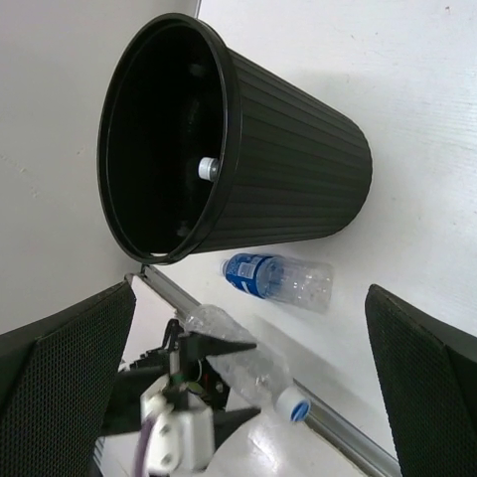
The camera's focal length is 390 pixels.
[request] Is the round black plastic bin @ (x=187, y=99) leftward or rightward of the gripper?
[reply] left
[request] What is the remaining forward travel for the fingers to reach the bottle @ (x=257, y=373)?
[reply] about 8.1 centimetres
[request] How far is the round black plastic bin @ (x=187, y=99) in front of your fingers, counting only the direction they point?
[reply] about 35.2 centimetres
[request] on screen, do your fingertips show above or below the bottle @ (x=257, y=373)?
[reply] above
